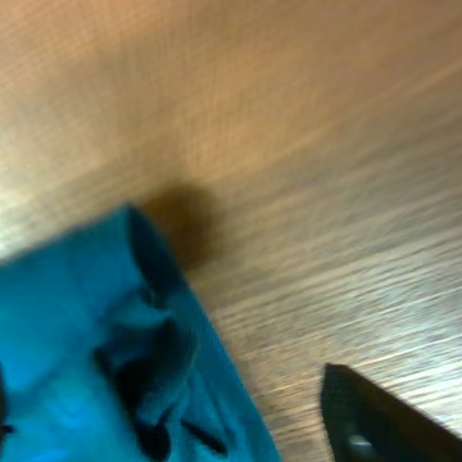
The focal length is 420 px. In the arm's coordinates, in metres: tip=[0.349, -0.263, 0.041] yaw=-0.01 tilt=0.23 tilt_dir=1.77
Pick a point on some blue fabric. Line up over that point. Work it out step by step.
Blue fabric: pixel (82, 313)
Going straight down, the gripper lands at: (179, 304)
Offset right in the picture ≈ -0.034 m
Offset up in the picture ≈ -0.005 m
Picture right, in the arm's axes = (cos(yaw), sin(yaw)) = (cos(-0.01), sin(-0.01)) = (1.000, -0.010)
Picture up, in the arm's axes = (-sin(yaw), cos(yaw)) = (0.010, 1.000)
Move = offset right · picture right + offset up · picture up = -0.034 · (1.000, -0.010) + (-0.005) · (0.010, 1.000) = (-0.034, -0.005) m
Target = tip + move = (0.349, -0.263) + (-0.034, -0.005) = (0.315, -0.268) m
Distance to move = √((-0.034)² + (-0.005)²) = 0.034 m
Lined up before moving (within 0.02 m)? 0.034 ≥ 0.02, so no
